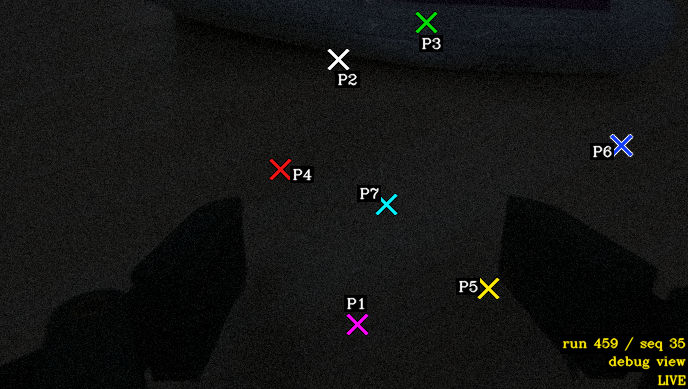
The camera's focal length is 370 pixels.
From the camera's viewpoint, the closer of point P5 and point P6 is point P5.
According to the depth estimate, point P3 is 14.0 cm from the camera.
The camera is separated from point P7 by 12.6 cm.
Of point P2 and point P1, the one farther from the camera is point P2.
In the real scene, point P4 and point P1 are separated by 5.8 cm, point to point.
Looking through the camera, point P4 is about 13.0 cm away.
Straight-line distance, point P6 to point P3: 8.8 cm.
